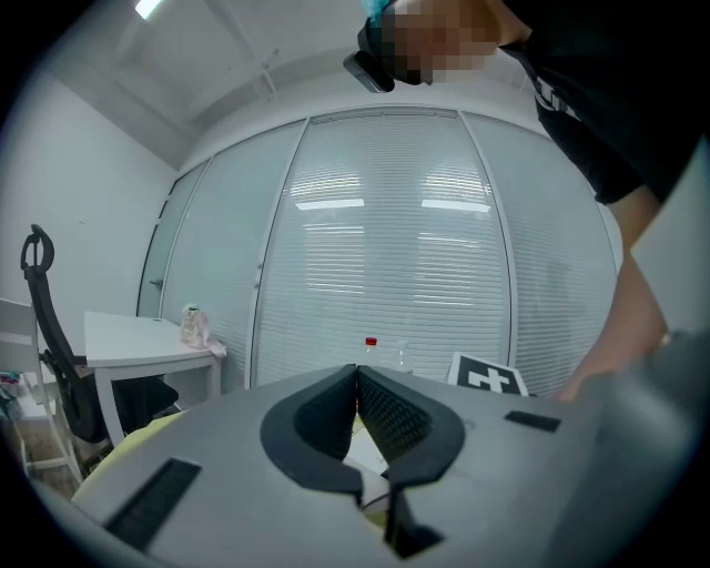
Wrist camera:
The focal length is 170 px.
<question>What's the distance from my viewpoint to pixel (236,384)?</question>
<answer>68.5 cm</answer>
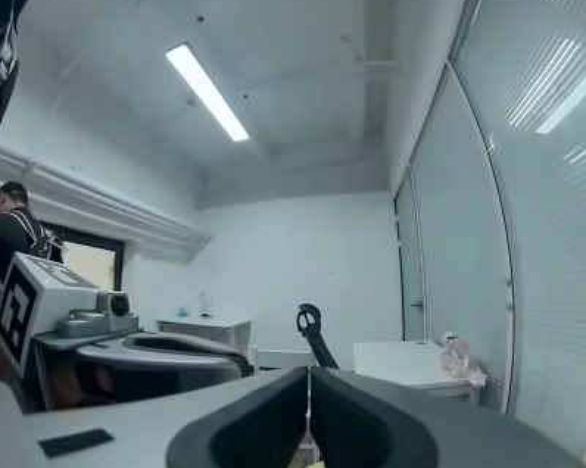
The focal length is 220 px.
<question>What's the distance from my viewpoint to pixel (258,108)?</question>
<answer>277.8 cm</answer>
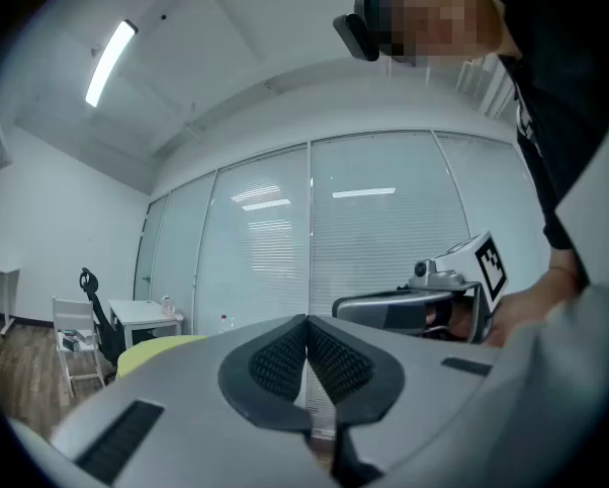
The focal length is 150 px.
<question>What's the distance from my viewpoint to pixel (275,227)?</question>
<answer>116.5 cm</answer>
